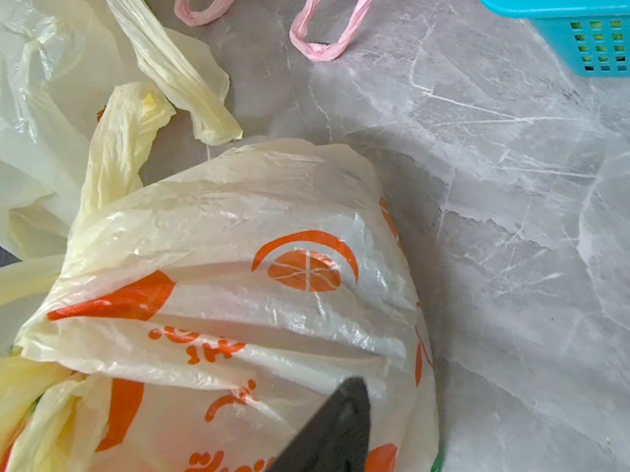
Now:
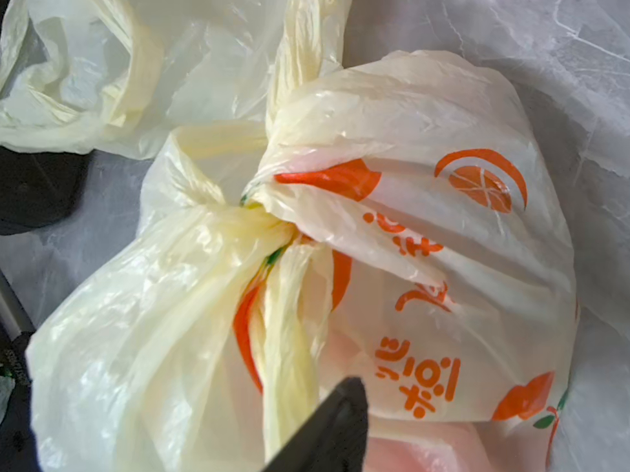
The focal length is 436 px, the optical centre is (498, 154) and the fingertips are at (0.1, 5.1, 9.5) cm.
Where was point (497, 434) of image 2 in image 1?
out of view
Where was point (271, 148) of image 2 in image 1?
[56, 284]
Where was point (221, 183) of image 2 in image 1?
out of view
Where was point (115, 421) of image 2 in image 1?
out of view
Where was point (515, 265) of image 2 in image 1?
[335, 344]
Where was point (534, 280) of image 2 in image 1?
[360, 354]
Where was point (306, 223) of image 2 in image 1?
[70, 358]
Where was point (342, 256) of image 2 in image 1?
[124, 381]
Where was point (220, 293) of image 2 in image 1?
out of view
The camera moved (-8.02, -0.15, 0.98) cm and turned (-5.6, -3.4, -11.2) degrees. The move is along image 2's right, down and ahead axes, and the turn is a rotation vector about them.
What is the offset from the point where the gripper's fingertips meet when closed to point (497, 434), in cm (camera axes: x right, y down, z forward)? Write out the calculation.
Match in image 1: out of view, so can't triangulate
Depth ≈ 20.5 cm
Right of the camera ≈ 0.0 cm
Down from the camera ≈ 12.3 cm
From the fingertips = (right, down, depth) − fingertips = (0.0, 12.3, 20.5) − (0.1, 5.1, 9.5) = (-0.1, 7.2, 11.0) cm
Between the fingers? no
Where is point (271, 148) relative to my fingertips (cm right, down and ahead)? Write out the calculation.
Match in image 1: (56, 284)
Lens distortion: small
Without the rotation = (56, 284) rotated by (5.6, 3.4, 11.2) degrees = (100, 154)
Parallax in x = 100 − 271 = -171 px
Pixels from centre = 100 − 498 = -398 px
Depth = (focal length × move right − pixels from centre × move ahead) ÷ parallax = (436 × (-8.02) − (-398) × 0.98) ÷ (-171) = (-3496.72 − (-390.04)) ÷ (-171) = -3106.68 ÷ (-171) = 18.2 cm
Right of the camera = (x − centre x) × depth ÷ focal length = (271 − 498) × 18.2 ÷ 436 = -9.5 cm
Down from the camera = (y − centre y) × depth ÷ focal length = (148 − 154) × 18.2 ÷ 436 = -0.3 cm
From the fingertips = (right, down, depth) − fingertips = (-9.5, -0.3, 18.2) − (0.1, 5.1, 9.5) = (-9.6, -5.4, 8.7) cm
Between the fingers? no
